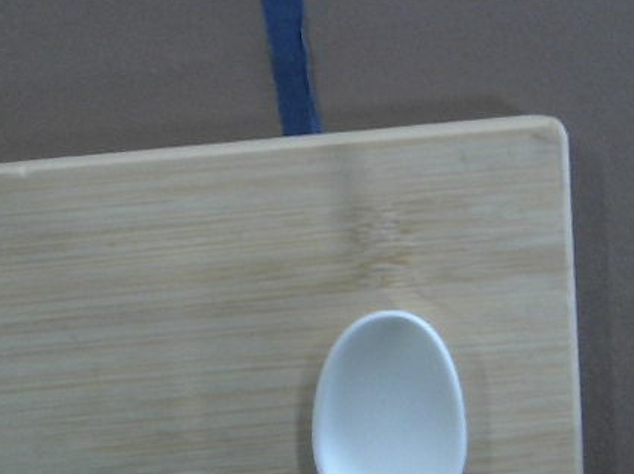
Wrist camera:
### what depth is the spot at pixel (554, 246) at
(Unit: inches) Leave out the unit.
6.0

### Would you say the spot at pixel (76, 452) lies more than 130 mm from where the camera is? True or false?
true

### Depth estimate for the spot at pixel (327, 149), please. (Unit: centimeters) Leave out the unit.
14.9

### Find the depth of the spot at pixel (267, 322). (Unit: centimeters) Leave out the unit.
15.4

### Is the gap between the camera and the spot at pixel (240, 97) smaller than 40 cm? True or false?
true

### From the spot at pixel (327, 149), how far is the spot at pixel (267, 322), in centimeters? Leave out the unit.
4.0

